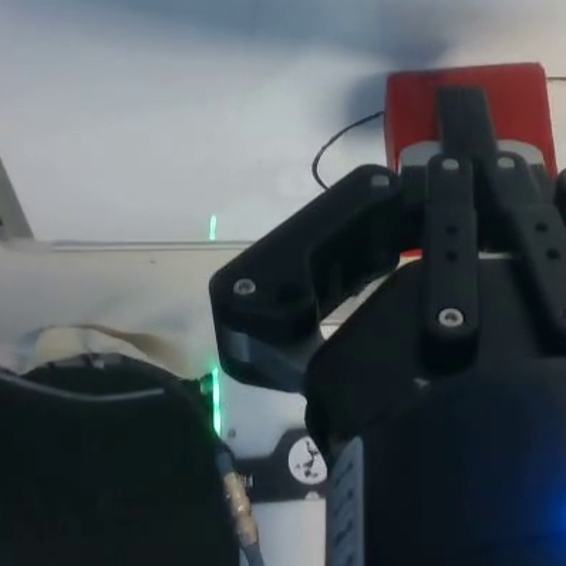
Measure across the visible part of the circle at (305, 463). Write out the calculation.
True size ≈ 3.7 cm
Edge pixels: (295, 442), (316, 484)
Apparent size = √((316 - 295)² + (484 - 442)²) = 47 px
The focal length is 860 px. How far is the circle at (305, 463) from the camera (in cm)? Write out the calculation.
Distance from the camera = focal length × true size / apparent size = 860 × 3.7 / 47 = 67.7 cm
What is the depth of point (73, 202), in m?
0.39
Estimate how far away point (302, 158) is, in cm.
34.8
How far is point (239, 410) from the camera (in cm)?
72.8
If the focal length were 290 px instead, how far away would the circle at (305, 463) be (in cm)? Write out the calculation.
Distance from the camera = focal length × true size / apparent size = 290 × 3.7 / 47 = 22.8 cm
